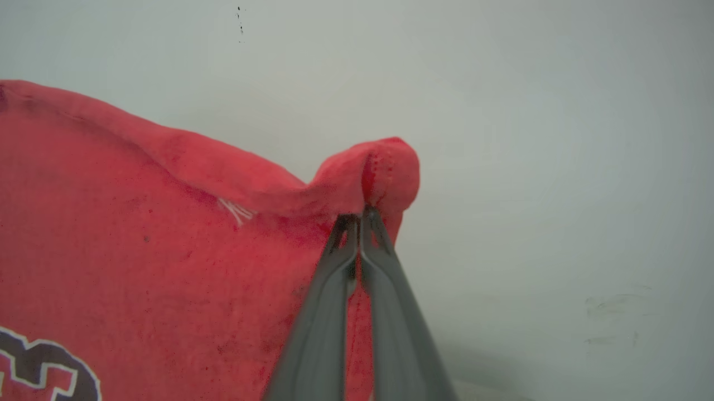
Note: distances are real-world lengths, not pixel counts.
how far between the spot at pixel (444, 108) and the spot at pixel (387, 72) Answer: Approximately 0.091 m.
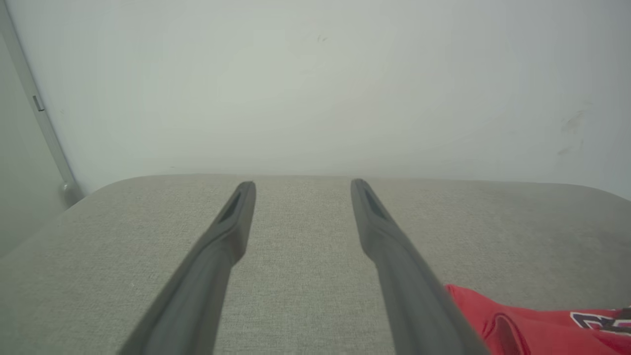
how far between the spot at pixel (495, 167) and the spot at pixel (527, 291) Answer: Approximately 0.574 m.
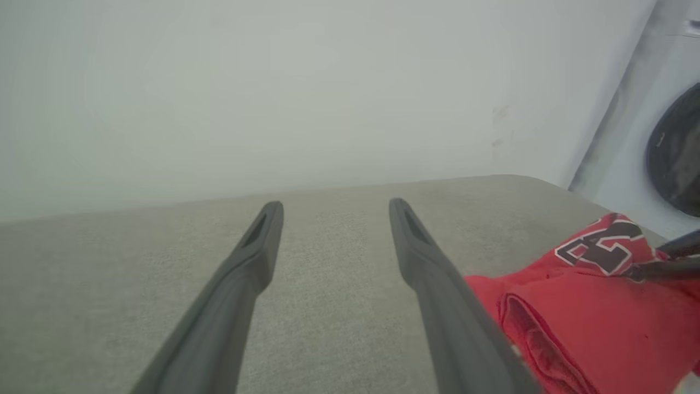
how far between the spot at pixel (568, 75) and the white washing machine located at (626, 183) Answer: Approximately 0.555 m.
